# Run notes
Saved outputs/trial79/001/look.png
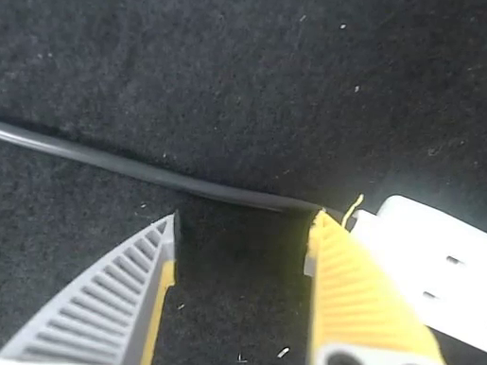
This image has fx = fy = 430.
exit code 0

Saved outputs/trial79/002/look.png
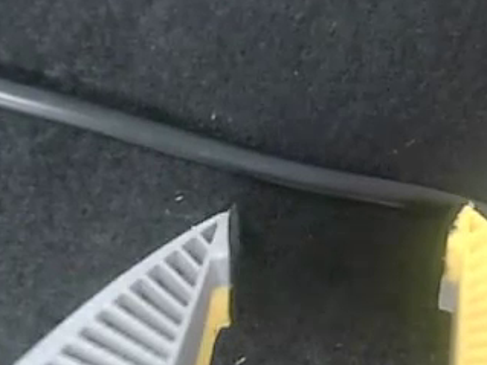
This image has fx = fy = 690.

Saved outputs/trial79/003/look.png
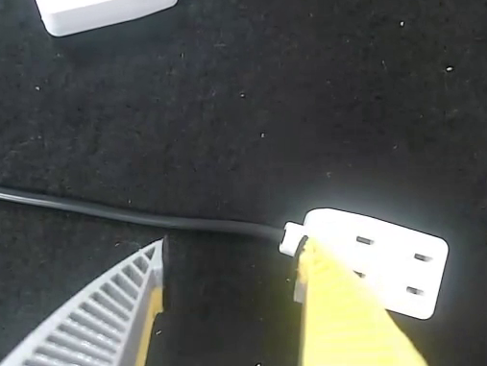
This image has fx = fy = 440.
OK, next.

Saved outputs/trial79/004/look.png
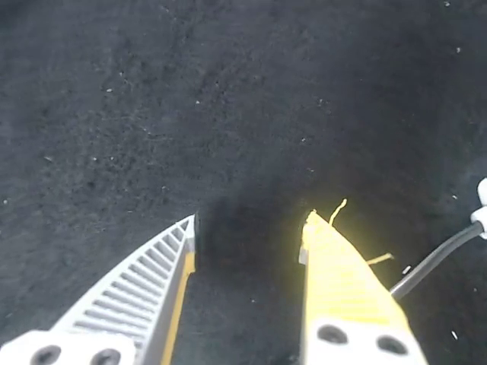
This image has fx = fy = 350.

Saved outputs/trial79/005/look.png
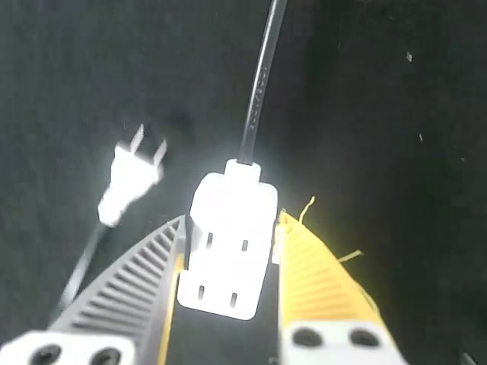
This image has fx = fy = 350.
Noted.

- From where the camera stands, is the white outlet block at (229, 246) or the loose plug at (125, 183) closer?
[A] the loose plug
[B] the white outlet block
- B
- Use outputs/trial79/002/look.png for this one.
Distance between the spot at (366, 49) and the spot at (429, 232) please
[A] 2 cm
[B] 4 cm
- B
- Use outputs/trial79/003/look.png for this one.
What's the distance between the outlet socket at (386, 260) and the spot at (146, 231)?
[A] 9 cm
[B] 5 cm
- A
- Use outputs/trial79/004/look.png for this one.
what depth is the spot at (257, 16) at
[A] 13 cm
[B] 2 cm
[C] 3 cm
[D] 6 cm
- A
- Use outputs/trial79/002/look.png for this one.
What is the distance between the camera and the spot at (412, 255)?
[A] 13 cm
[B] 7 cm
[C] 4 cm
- A
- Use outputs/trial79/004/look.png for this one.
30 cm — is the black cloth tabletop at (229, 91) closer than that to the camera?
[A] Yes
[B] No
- A
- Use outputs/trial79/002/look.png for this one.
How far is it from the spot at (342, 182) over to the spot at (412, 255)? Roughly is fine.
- 2 cm
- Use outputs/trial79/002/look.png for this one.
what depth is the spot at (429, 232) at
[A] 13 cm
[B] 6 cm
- A
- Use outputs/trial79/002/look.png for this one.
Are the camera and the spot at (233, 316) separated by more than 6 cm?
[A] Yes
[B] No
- A
